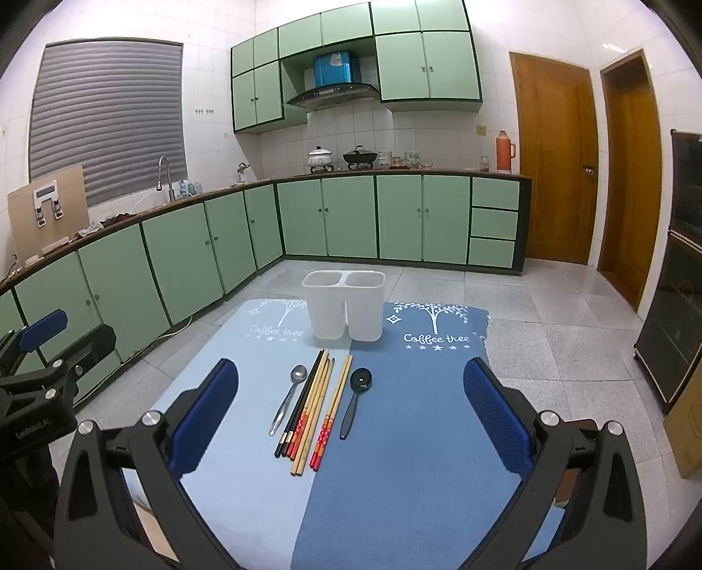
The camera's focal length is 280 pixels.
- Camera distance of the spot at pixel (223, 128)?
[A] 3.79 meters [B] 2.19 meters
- B
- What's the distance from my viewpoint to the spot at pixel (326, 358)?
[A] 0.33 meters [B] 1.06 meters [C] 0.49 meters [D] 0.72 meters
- C
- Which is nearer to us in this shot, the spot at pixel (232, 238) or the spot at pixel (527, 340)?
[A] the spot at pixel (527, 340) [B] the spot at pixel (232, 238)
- A
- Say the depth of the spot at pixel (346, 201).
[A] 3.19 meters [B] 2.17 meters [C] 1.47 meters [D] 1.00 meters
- B
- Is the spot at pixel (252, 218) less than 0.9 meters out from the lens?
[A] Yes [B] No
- B
